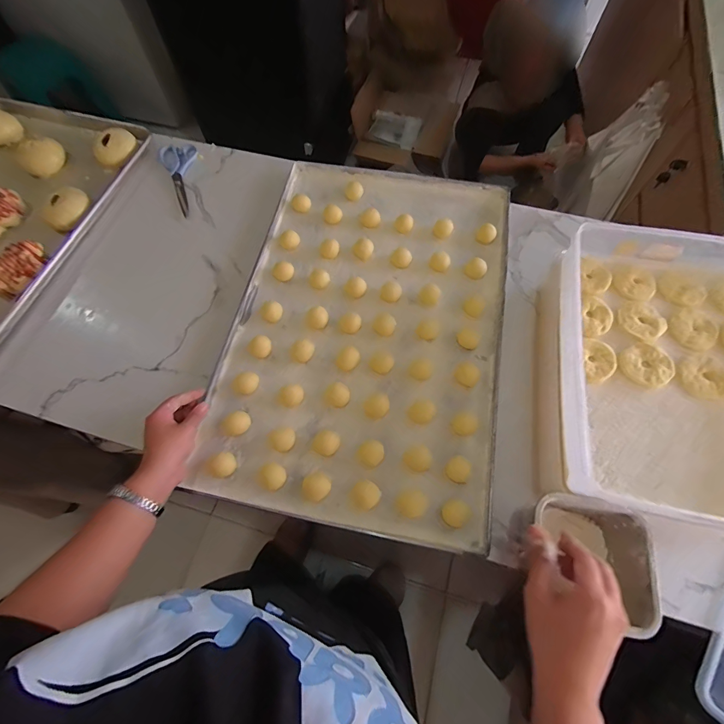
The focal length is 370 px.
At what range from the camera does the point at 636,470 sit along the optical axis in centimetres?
42.7

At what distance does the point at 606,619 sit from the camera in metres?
0.300

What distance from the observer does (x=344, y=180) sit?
675 millimetres

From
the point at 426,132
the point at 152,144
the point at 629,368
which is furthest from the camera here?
the point at 426,132

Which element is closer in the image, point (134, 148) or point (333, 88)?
point (134, 148)

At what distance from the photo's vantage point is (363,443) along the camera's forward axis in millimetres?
510

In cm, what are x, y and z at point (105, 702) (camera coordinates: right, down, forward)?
(-12.2, 16.2, 17.5)

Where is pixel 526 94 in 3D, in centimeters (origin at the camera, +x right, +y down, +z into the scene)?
(58.7, -95.5, 131.4)

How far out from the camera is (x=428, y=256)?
625mm

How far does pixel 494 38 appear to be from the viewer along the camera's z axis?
125.4 cm

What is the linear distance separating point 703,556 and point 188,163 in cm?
103.0

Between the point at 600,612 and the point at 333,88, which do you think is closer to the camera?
the point at 600,612

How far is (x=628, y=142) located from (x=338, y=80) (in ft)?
3.427

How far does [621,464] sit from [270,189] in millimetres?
686

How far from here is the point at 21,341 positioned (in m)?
0.592

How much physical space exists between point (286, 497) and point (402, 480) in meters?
0.155

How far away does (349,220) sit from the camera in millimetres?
683

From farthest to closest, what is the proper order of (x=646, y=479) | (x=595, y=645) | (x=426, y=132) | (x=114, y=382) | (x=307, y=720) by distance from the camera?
(x=426, y=132) > (x=114, y=382) > (x=646, y=479) > (x=595, y=645) > (x=307, y=720)

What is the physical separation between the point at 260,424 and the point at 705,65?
1246 mm

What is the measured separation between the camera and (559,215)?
0.670 metres

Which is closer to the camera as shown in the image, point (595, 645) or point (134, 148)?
point (595, 645)

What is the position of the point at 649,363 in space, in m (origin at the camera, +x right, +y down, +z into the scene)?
(0.363, 0.002, 0.466)

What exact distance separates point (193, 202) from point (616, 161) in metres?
1.110
